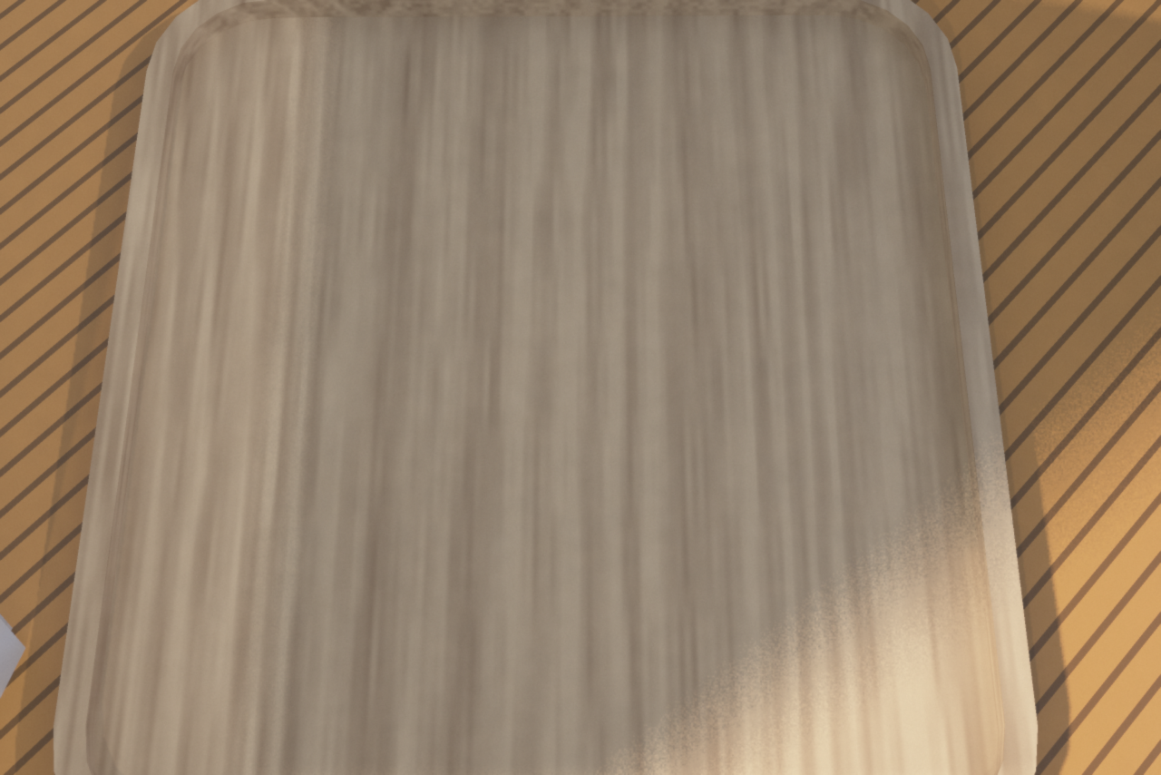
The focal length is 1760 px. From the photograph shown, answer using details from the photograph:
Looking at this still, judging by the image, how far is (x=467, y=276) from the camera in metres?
0.47

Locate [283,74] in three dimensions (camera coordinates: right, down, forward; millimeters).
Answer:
(-85, -89, 503)

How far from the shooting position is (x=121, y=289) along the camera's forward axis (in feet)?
1.51

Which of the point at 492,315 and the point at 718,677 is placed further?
the point at 492,315

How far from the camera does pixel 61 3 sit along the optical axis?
20.43 inches

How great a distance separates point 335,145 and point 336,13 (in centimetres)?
4.5

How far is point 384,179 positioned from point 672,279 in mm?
85

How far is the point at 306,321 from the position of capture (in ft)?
1.53

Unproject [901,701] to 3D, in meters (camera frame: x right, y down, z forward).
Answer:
(0.076, 0.074, 0.416)

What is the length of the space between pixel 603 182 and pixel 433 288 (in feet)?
0.19

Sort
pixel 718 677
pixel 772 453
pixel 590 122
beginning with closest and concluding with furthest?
pixel 718 677, pixel 772 453, pixel 590 122

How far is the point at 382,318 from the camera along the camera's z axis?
1.527ft

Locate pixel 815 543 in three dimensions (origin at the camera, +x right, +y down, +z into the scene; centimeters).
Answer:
(5.8, 3.8, 43.5)

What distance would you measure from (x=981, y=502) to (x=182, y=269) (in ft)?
0.71

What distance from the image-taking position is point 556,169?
19.17 inches

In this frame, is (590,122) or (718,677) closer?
(718,677)

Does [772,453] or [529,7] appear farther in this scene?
[529,7]

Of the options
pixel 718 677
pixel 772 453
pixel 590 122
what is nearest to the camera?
pixel 718 677

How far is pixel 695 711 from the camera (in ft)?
1.36

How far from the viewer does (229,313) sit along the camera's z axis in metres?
0.47

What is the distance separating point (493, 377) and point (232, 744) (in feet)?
0.37

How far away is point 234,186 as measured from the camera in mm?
485

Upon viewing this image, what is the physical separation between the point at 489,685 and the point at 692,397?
0.302 ft
